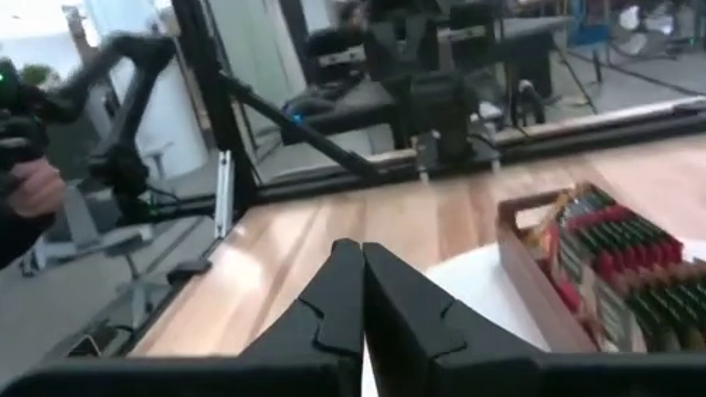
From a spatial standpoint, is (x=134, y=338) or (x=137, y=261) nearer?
(x=134, y=338)

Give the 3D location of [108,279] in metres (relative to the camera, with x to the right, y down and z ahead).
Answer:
(-1.287, 0.427, 2.338)

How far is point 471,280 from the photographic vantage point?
1.474ft

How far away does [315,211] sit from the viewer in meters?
0.700

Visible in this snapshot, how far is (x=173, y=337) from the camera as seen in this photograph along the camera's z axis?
1.547 feet

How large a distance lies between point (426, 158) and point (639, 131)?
0.959ft

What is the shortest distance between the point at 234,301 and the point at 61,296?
7.430ft

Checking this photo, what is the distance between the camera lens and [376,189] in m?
0.730

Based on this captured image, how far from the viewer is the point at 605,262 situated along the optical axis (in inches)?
11.55

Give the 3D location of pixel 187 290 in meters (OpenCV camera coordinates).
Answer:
(-0.205, 0.114, 0.558)

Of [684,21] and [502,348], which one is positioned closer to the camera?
[502,348]

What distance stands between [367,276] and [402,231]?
492 millimetres

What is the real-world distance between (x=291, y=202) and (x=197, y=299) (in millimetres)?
269

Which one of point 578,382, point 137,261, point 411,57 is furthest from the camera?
point 137,261

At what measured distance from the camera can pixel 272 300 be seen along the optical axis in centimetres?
49.6

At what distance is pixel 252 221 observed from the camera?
72.3 cm

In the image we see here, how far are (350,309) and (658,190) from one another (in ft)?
1.855

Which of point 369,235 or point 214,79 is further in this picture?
point 214,79

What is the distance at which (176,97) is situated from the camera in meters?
3.518

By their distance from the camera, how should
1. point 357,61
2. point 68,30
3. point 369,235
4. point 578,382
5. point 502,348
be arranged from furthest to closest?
point 68,30
point 369,235
point 357,61
point 502,348
point 578,382

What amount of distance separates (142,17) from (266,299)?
3824 millimetres

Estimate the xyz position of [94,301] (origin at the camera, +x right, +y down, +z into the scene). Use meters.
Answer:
(-1.245, 0.499, 2.136)

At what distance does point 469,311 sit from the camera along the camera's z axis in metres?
0.073
